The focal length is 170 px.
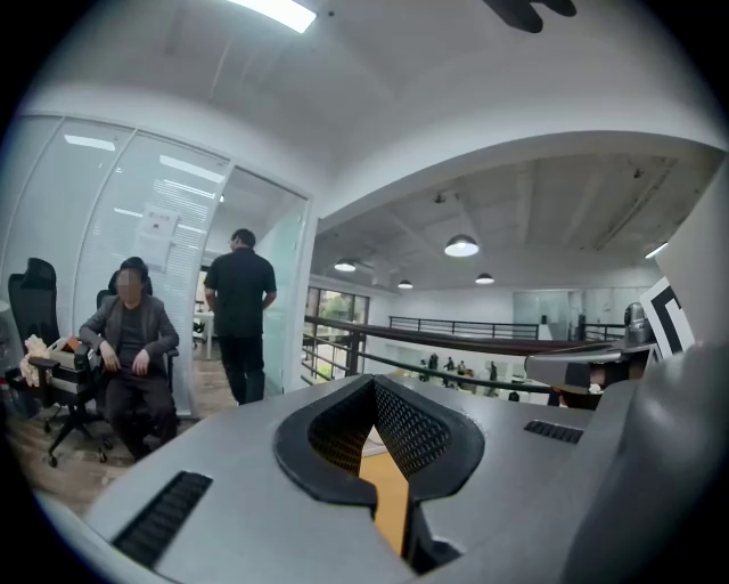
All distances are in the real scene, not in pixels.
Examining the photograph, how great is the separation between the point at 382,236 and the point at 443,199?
2423 mm

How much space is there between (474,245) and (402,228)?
7.004ft

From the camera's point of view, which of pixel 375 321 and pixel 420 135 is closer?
pixel 420 135

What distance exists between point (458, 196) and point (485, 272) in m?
3.419

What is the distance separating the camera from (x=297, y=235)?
5.713 ft

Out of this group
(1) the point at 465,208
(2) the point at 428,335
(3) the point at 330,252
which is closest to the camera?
(2) the point at 428,335

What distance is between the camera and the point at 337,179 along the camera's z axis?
1.840 meters

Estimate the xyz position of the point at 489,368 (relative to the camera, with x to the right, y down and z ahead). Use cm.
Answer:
(402.7, 255.9, 484.6)

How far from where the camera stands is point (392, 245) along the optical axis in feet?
16.593

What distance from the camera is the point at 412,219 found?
367.5cm

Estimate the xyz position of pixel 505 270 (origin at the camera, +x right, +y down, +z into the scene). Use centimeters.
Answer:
(422.1, -67.9, 454.2)

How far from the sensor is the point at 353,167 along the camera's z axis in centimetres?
166.0

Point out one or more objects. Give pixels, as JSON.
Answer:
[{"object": "seated person", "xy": [127, 342]}]

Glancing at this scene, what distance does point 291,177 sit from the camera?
5.117 feet

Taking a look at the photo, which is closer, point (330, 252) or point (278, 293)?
point (278, 293)

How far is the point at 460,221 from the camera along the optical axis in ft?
11.365

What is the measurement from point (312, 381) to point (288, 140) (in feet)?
9.026

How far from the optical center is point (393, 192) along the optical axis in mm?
1323
